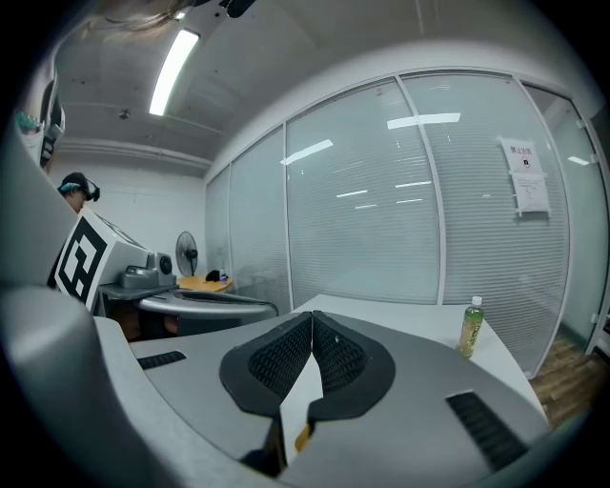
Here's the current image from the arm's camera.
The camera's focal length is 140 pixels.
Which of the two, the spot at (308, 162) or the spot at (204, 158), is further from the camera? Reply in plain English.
The spot at (204, 158), it's more distant.

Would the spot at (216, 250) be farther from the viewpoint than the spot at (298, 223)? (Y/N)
Y

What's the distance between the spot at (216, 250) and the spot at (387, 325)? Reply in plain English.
Around 2343 millimetres.

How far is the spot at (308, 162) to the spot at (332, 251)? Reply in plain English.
My estimate is 728 millimetres.

